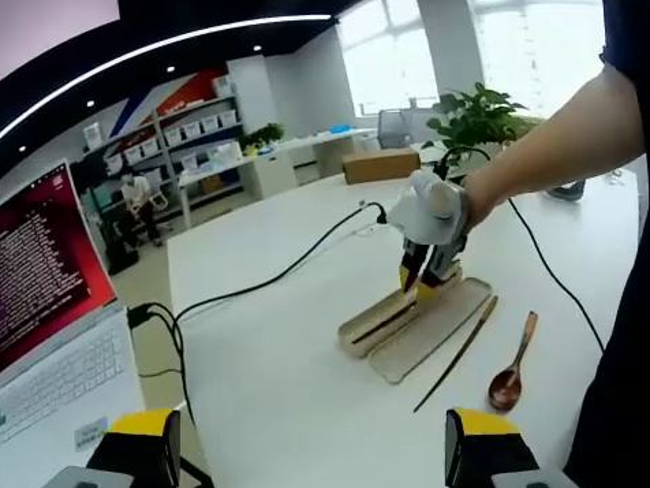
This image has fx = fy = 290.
Query: how far away is the spot at <503, 357> from the spot at <410, 280>
Use centimetres. Digits only.
Result: 17.5
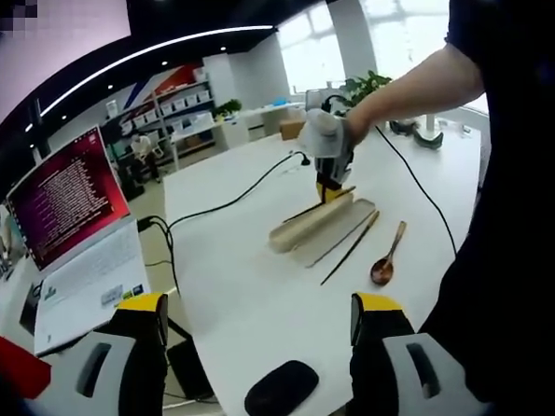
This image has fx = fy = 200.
Query: how far away is the spot at <171, 91> from the spot at <353, 47>
Use centimetres. Digits only.
Result: 455.2
